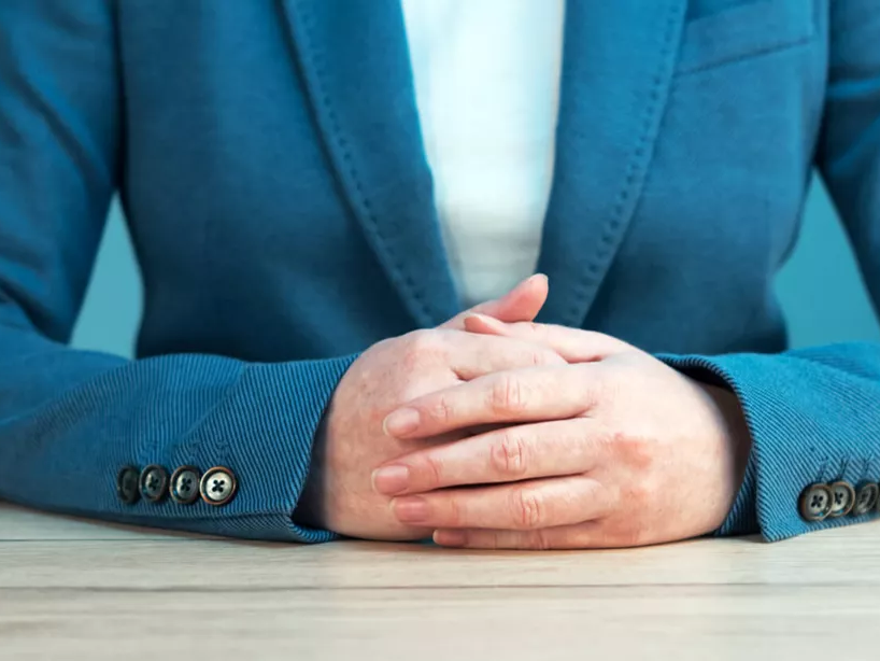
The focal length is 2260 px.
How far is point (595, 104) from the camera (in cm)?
116.3
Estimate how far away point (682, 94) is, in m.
1.185
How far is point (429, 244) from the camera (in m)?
1.162
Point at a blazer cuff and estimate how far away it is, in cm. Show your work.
Position in the image: (783, 445)
Edges: (732, 354), (827, 525)
Apparent size = √((827 - 732)² + (525 - 354)²) = 196 px
Physical size ≈ 8.2 cm
Depth = focal length × physical size / apparent size = 2260 × 8.2 / 196 = 94.6 cm
